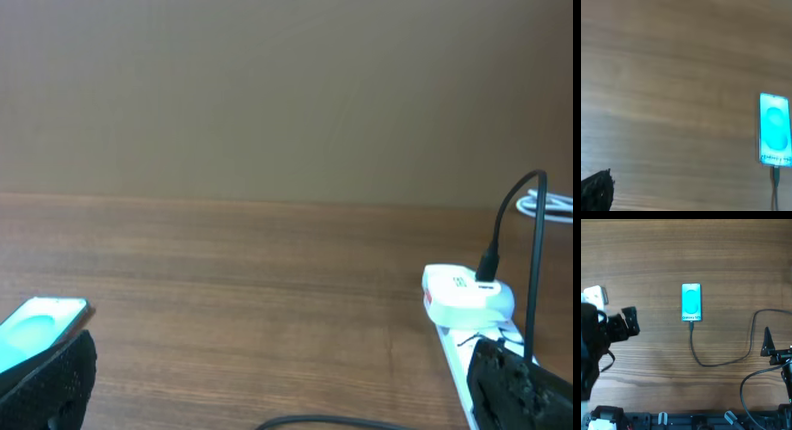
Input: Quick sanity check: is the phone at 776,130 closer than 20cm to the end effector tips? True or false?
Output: false
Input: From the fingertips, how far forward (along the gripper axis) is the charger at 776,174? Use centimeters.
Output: 21.6
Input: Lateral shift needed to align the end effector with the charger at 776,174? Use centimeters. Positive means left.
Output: -12.5
